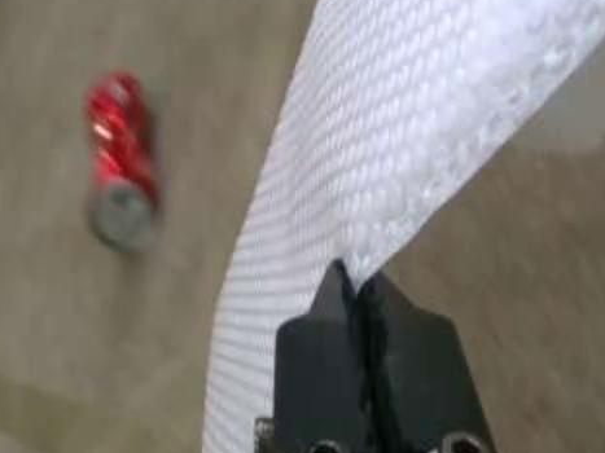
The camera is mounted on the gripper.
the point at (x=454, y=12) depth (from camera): 12.9 cm
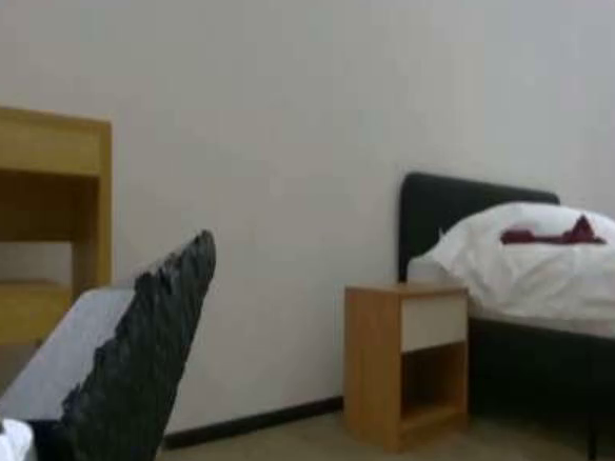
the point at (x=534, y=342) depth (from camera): 176.0 cm
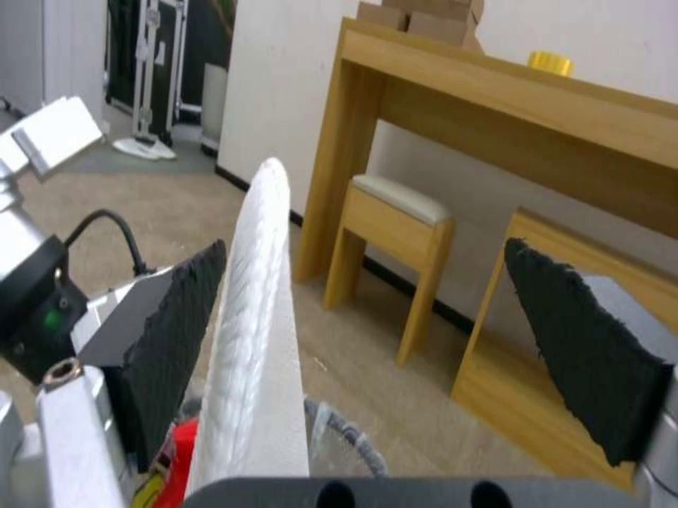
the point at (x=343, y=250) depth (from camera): 125.3 cm
